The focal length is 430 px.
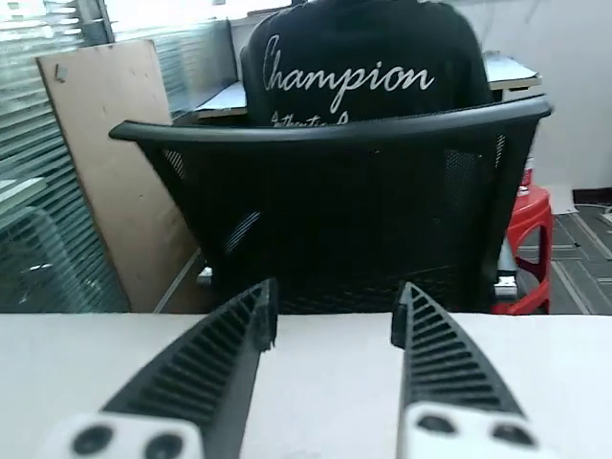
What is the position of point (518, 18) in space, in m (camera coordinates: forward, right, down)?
(1.656, 0.788, -0.810)

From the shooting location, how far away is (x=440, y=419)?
0.08 metres

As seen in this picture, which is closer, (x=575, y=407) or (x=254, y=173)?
(x=575, y=407)

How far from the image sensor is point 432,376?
0.292 feet

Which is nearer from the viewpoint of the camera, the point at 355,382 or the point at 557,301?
the point at 355,382

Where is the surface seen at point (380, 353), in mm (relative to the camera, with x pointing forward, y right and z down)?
(389, 60, 111)

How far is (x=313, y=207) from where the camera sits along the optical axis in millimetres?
516

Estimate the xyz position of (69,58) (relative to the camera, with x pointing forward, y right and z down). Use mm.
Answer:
(867, -489, -344)

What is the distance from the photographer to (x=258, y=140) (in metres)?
0.44

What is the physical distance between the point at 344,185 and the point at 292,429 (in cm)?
25.7

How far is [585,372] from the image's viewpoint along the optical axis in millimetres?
342

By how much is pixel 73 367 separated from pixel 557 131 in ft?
6.42

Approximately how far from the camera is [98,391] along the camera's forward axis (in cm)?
39.7

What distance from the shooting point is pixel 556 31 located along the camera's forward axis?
5.409ft

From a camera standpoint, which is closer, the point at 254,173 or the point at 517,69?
the point at 254,173

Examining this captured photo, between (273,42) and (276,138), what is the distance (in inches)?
14.71

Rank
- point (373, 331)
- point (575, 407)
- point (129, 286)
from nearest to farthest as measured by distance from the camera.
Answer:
point (575, 407) → point (373, 331) → point (129, 286)

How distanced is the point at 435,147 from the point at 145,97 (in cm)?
92.4

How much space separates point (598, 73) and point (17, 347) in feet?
6.64

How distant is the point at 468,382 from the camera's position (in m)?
0.09

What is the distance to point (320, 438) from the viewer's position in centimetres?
32.5

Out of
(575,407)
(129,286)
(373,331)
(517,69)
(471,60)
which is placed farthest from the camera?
(517,69)

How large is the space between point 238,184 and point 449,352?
1.429ft
